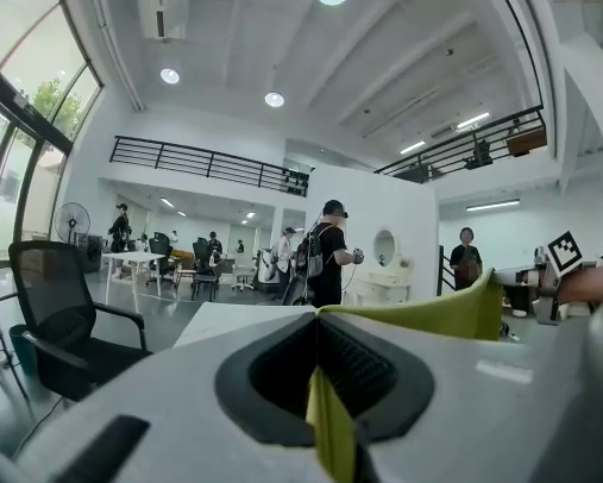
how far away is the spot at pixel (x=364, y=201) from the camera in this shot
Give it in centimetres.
It's 315 cm away.
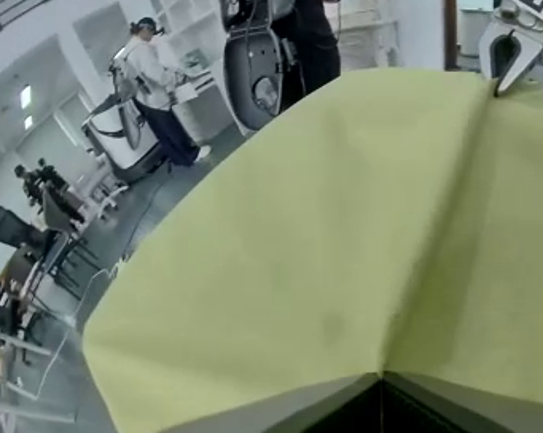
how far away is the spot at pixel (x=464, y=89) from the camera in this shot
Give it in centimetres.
It's 30 cm away.
